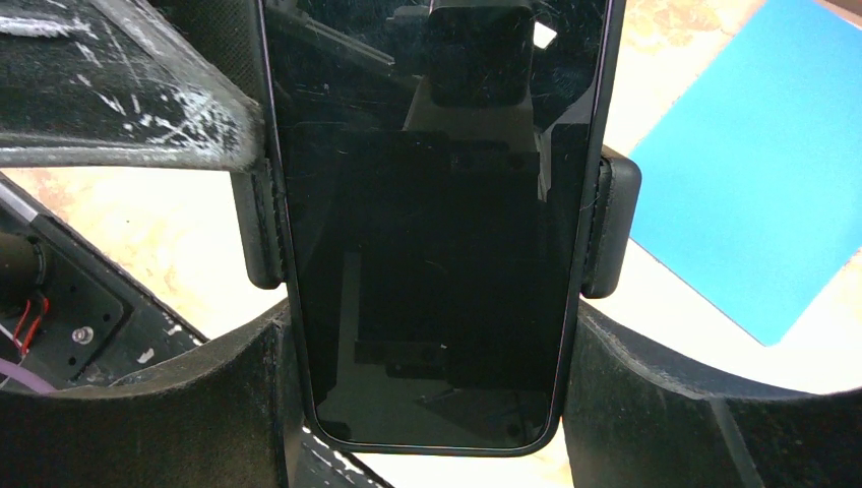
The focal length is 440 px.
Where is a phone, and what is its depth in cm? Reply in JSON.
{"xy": [441, 97], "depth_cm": 9.1}
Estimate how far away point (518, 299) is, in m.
0.109
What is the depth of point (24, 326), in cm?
34.7
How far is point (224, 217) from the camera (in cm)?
36.0
